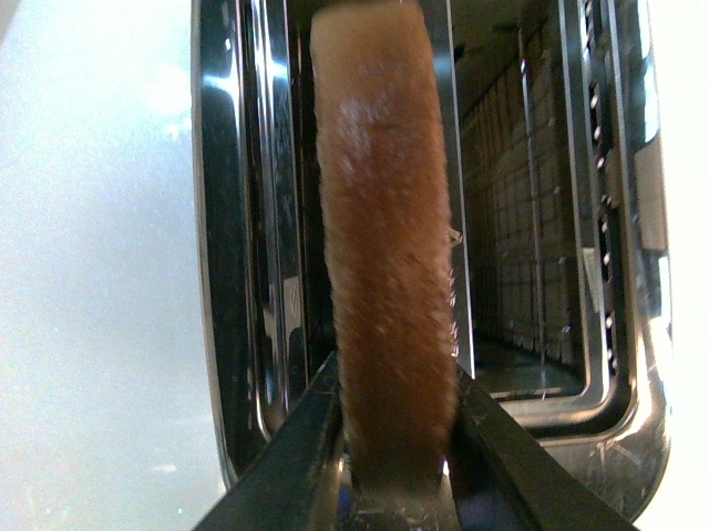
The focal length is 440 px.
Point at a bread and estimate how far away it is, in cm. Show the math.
Pixel: (382, 245)
Endpoints: (326, 267), (451, 257)
Span in the image = √((451 − 326)² + (267 − 257)²) = 125 px
True span ≈ 2.0 cm
Distance from the camera = focal length × true span ÷ span in the image = 440 × 2.0 ÷ 125 = 7.0 cm
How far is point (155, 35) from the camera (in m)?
0.32
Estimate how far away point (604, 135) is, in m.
0.14
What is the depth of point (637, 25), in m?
0.14
